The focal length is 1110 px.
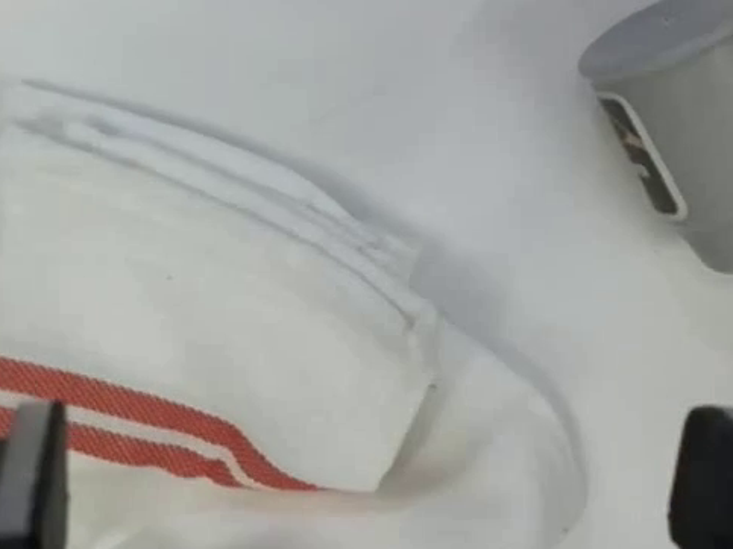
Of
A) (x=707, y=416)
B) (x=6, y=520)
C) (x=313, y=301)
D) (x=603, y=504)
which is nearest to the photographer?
(x=6, y=520)

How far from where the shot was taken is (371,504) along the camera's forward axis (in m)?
0.33

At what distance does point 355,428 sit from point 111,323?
0.08 metres

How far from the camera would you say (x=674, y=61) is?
28.3 cm

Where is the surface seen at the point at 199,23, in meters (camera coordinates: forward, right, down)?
(0.331, -0.050, -0.075)

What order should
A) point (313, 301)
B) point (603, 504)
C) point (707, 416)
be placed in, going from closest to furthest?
point (707, 416)
point (313, 301)
point (603, 504)

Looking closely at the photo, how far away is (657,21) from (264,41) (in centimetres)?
10.6

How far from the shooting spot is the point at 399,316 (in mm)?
308

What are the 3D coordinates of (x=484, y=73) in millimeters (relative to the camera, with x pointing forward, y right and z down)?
(335, 33, -58)

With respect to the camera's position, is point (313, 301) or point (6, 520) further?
point (313, 301)

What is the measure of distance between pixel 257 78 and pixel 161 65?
0.097ft

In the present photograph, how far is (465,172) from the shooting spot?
342mm

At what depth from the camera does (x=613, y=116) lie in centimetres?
30.4

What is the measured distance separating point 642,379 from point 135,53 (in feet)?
0.60

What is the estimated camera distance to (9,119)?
328 millimetres

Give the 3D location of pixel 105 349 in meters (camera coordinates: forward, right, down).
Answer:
(0.325, -0.078, 0.022)

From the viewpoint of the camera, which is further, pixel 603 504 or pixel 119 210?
pixel 603 504

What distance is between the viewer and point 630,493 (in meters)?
0.37

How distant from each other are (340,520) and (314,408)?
3.9 cm

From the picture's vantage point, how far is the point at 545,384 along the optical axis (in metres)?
0.36

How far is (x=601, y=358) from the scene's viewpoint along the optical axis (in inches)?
14.08

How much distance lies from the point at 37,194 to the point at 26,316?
0.04 metres
